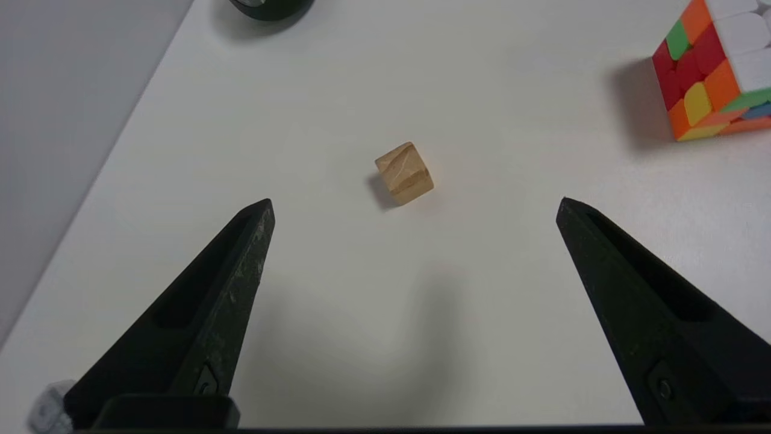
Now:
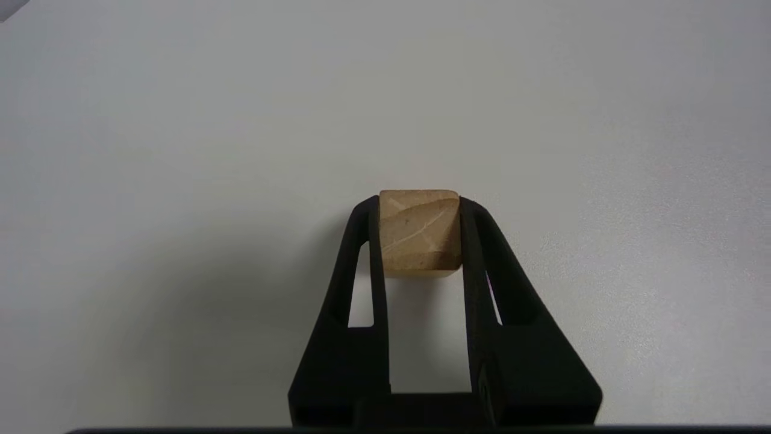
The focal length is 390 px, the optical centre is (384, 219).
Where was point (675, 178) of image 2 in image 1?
[527, 91]
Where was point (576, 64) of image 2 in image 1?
[453, 47]
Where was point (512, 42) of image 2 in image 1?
[413, 48]
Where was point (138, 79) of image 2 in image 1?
[202, 151]
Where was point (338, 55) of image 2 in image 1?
[315, 92]
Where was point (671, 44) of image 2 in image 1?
[503, 16]
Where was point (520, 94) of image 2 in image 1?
[427, 76]
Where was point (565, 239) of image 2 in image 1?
[476, 147]
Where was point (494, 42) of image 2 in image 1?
[402, 52]
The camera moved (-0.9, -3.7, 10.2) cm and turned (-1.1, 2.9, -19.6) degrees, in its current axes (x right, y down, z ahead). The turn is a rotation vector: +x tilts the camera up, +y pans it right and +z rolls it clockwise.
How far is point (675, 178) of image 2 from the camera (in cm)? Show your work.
Same point in image 1: (527, 91)
Lens distortion: small
With the camera's turn undone = (527, 91) rotated by (1.1, -2.9, 19.6) degrees = (541, 137)
Disparity in x = 541 - 675 = -134 px
Pixels from centre = 541 - 384 = 157 px
Depth = (focal length * move right - pixels from centre * move ahead) / disparity = (390 * (-0.9) - 157 * 10.2) / (-134) = (-351 - 1601.4) / (-134) = -1952.4 / (-134) = 14.6 cm
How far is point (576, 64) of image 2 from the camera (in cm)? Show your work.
Same point in image 1: (453, 47)
Lens distortion: small
With the camera's turn undone = (453, 47) rotated by (1.1, -2.9, 19.6) degrees = (488, 70)
Disparity in x = 488 - 576 = -88 px
Pixels from centre = 488 - 384 = 104 px
Depth = (focal length * move right - pixels from centre * move ahead) / disparity = (390 * (-0.9) - 104 * 10.2) / (-88) = (-351 - 1060.8) / (-88) = -1411.8 / (-88) = 16.0 cm
